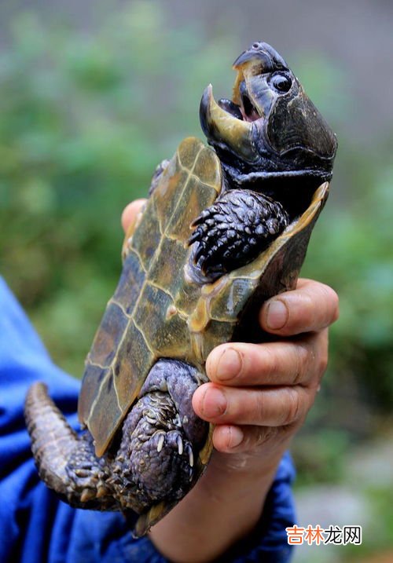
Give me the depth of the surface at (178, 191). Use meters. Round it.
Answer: 0.43 m.
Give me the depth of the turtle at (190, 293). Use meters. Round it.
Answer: 0.40 m.
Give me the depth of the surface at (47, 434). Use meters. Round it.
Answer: 0.48 m.
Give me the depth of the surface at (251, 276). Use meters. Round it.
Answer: 0.38 m.
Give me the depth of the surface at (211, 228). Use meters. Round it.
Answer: 0.39 m.
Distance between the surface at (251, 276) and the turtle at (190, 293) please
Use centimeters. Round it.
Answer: 3 cm.
